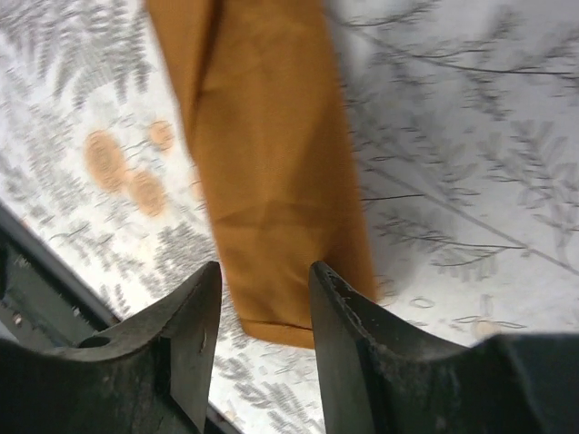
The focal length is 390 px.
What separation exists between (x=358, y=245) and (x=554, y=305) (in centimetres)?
7.4

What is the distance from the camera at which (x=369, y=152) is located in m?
0.16

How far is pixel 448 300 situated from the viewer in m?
0.17

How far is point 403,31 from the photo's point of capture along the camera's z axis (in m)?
0.14

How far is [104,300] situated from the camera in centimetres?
29.7

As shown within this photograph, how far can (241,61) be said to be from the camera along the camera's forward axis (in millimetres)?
170

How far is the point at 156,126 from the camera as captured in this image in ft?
0.71

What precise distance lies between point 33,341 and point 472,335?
0.40m

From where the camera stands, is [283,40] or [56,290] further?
[56,290]

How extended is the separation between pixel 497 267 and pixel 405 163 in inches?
2.05

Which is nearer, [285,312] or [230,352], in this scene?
[285,312]

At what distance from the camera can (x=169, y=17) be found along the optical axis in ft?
0.60

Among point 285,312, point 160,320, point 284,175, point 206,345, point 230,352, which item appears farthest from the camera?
point 230,352

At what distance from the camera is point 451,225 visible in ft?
0.51

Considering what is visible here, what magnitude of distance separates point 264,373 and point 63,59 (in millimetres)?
232

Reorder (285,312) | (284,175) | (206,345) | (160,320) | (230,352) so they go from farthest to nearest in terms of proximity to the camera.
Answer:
(230,352)
(285,312)
(284,175)
(206,345)
(160,320)

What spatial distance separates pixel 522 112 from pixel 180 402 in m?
0.14

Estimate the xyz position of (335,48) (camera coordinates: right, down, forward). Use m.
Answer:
(0.018, -0.067, 0.158)

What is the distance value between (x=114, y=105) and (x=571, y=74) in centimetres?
21.8

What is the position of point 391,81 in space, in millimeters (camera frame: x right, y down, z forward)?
(38, -51, 151)

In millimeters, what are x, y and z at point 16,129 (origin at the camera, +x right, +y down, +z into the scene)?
(-209, -67, 288)

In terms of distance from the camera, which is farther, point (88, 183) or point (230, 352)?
point (88, 183)

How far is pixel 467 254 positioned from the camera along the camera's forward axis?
156 mm
